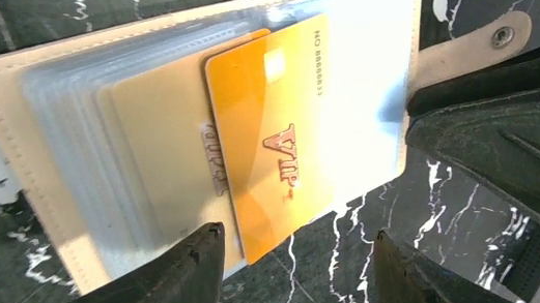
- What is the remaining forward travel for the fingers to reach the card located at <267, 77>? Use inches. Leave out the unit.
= 1.7
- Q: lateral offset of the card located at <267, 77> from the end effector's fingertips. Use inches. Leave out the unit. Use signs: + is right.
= -0.4
